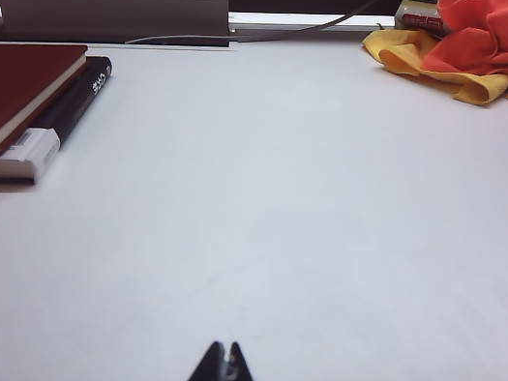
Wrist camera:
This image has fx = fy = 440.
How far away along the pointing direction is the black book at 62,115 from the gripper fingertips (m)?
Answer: 0.323 meters
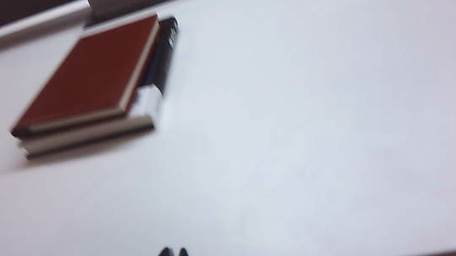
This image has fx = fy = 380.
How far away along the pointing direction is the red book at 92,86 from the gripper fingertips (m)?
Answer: 0.347 meters
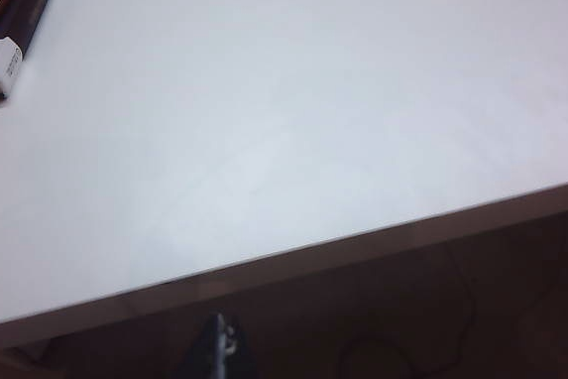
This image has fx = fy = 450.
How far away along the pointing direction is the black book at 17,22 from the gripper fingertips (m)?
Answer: 0.332 meters
